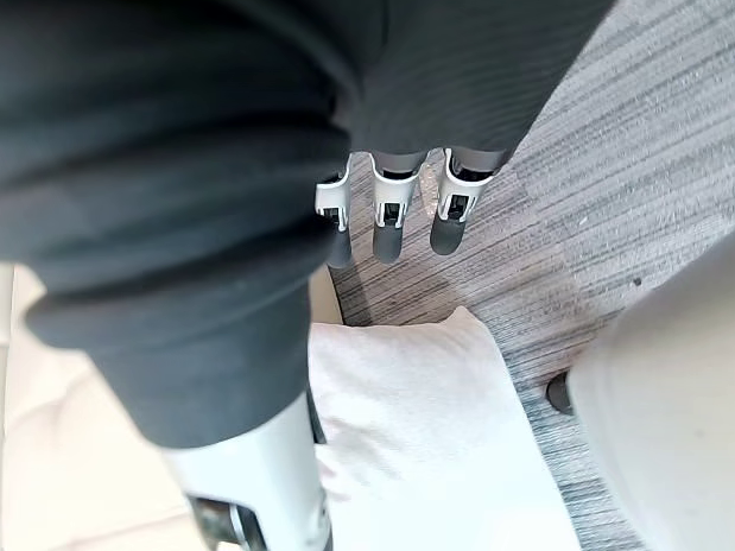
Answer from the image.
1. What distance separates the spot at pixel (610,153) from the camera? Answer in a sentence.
The z-distance from the camera to the spot at pixel (610,153) is 20.9 inches.
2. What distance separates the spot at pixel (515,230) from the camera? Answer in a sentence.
The z-distance from the camera to the spot at pixel (515,230) is 22.8 inches.
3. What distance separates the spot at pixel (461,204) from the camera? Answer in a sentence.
The z-distance from the camera to the spot at pixel (461,204) is 6.0 inches.
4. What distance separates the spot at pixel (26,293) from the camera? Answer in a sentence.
The z-distance from the camera to the spot at pixel (26,293) is 23.4 inches.
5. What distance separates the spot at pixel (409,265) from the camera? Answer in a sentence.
The z-distance from the camera to the spot at pixel (409,265) is 26.1 inches.
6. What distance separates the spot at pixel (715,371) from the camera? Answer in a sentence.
The z-distance from the camera to the spot at pixel (715,371) is 2.8 inches.
